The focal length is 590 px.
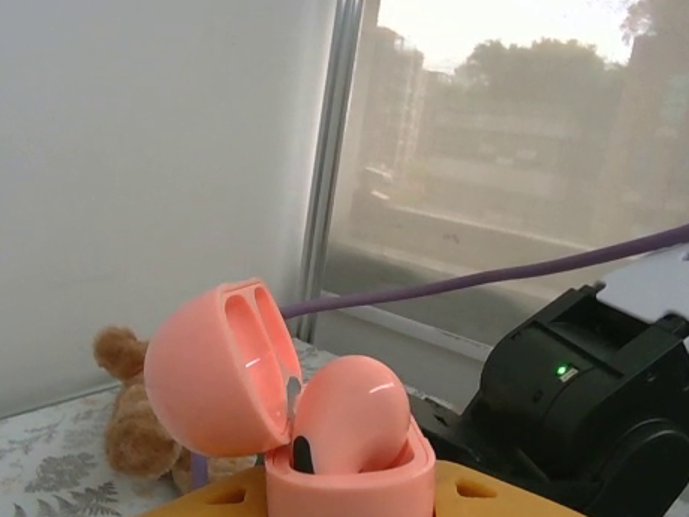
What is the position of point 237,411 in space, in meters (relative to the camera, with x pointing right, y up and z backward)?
(-0.012, -0.017, -0.066)

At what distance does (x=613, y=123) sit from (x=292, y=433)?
82.9cm

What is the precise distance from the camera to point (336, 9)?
0.969m

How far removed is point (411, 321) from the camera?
3.246 ft

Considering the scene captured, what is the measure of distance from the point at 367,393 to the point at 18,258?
27.64 inches

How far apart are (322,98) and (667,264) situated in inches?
32.06

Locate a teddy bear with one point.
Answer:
(144, 420)

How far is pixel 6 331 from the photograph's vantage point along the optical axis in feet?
2.204

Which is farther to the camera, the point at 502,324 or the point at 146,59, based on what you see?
the point at 502,324

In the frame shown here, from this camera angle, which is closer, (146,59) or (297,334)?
(146,59)

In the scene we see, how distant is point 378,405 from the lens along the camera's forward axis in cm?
7.1

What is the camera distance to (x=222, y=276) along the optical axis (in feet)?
3.032

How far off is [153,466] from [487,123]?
0.667 meters

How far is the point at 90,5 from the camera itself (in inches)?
26.21

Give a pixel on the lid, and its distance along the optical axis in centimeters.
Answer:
[219, 367], 6.5 centimeters

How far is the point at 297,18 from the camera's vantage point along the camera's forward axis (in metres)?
0.917

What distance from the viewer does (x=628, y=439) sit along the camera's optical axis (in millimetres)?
204

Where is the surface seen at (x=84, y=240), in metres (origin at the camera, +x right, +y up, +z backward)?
(-0.321, 0.022, -0.724)

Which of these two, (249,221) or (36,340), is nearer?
(36,340)
